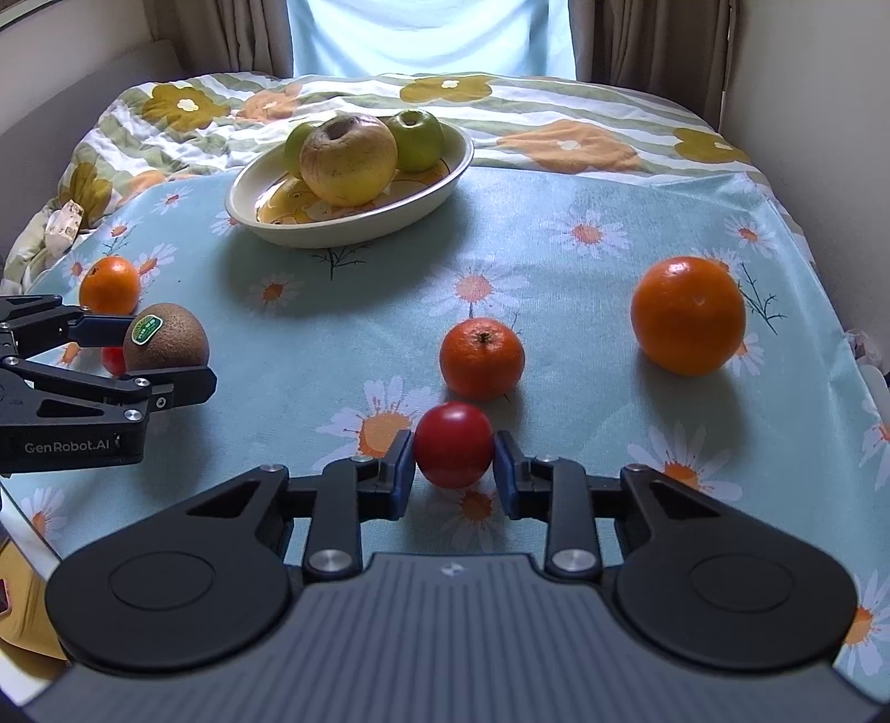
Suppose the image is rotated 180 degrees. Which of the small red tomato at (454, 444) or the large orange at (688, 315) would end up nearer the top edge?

The small red tomato

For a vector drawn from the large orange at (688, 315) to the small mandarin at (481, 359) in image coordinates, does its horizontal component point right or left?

Left

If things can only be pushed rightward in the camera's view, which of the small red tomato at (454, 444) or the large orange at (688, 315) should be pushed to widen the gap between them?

The large orange

